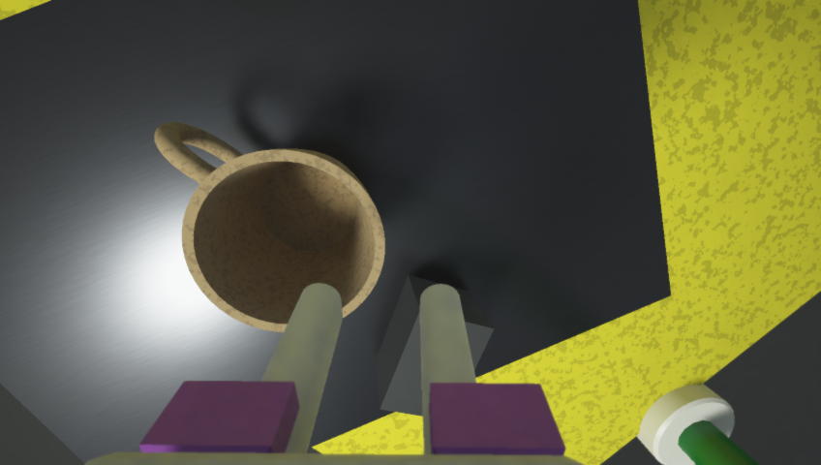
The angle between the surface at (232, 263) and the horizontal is 85°.
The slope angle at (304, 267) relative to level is 83°.
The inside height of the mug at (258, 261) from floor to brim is 8 cm.
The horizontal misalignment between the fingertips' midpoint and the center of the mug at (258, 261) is 4 cm.
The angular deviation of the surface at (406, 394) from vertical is 90°.
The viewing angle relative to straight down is 20°.
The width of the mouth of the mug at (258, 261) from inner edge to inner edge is 8 cm.
